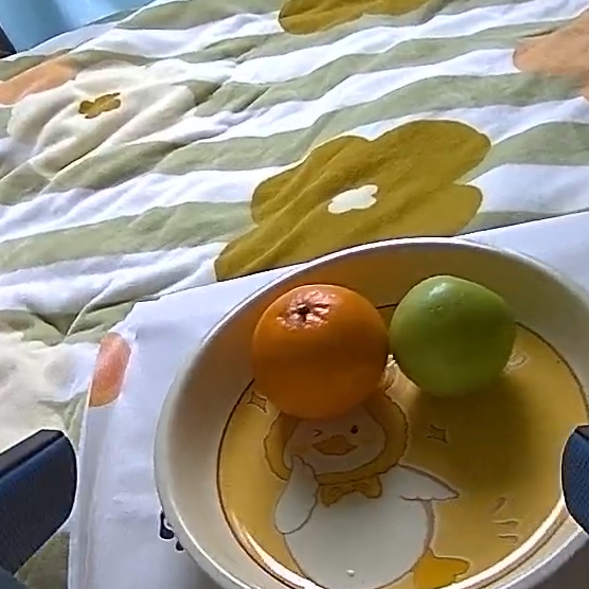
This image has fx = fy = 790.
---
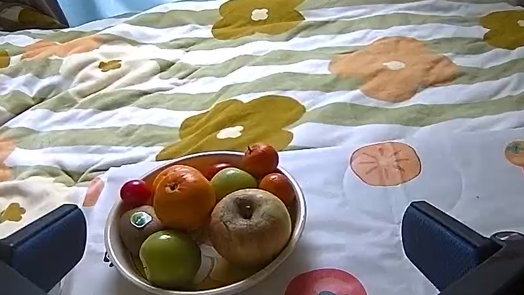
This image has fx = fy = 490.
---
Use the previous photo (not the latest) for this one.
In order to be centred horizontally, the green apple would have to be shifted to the left.
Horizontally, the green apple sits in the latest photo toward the left.
